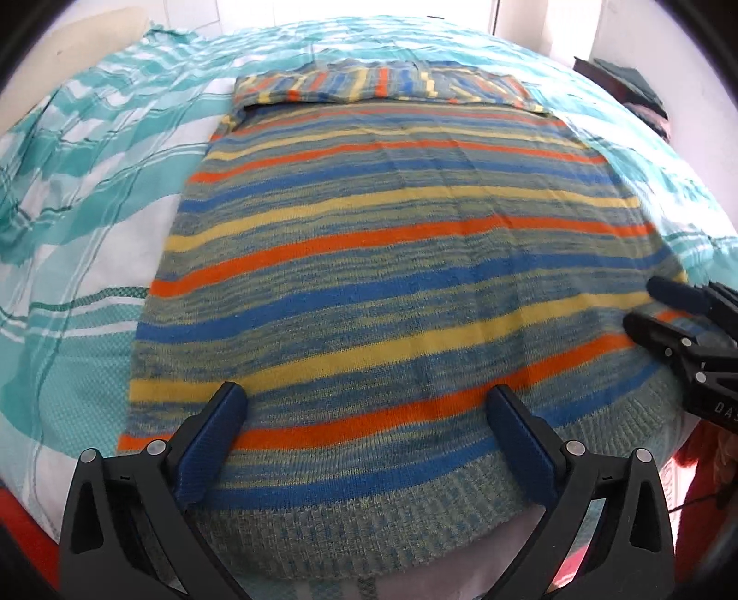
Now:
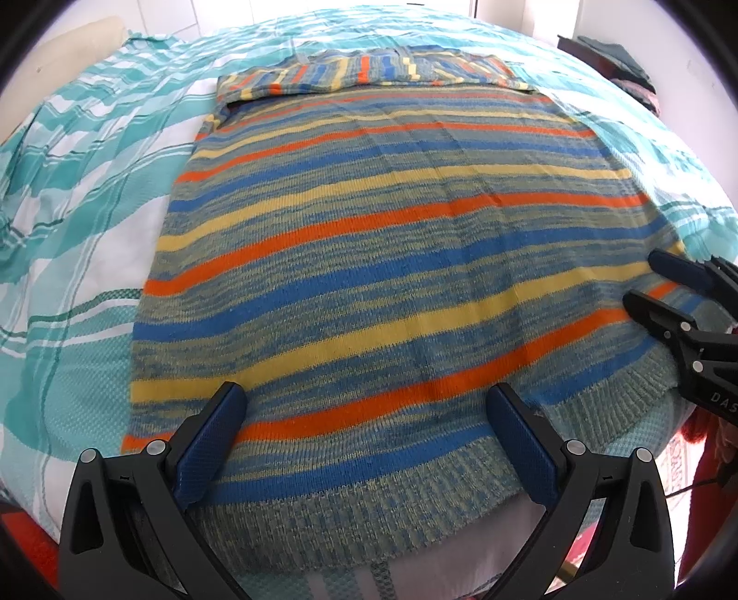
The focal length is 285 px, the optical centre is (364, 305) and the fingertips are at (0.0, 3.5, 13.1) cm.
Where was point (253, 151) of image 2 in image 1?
[269, 157]
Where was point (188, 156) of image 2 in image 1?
[203, 156]
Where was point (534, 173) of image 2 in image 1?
[545, 198]
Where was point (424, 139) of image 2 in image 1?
[438, 156]
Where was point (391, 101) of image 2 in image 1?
[408, 116]
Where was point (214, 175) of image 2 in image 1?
[228, 178]
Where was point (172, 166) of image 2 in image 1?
[186, 165]
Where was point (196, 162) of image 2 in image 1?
[210, 163]
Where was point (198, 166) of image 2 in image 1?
[212, 167]
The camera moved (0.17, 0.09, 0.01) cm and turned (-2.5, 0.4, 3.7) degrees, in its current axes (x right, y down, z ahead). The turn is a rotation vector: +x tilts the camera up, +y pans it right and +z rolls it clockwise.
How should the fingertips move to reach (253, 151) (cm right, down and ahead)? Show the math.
Match in image 1: (269, 157)
Lens distortion: too large to triangulate
Depth ≈ 15.7 cm
Right of the camera ≈ -7.3 cm
Down from the camera ≈ -10.1 cm
From the fingertips = (right, down, depth) - fingertips = (-7.3, -10.1, 15.7) - (0.0, 3.5, 13.1) = (-7.3, -13.6, 2.6) cm
Between the fingers? no
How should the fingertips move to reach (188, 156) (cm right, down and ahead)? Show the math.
Match in image 1: (203, 156)
Lens distortion: too large to triangulate
Depth ≈ 17.5 cm
Right of the camera ≈ -14.3 cm
Down from the camera ≈ -12.1 cm
From the fingertips = (right, down, depth) - fingertips = (-14.3, -12.1, 17.5) - (0.0, 3.5, 13.1) = (-14.3, -15.6, 4.4) cm
Between the fingers? no
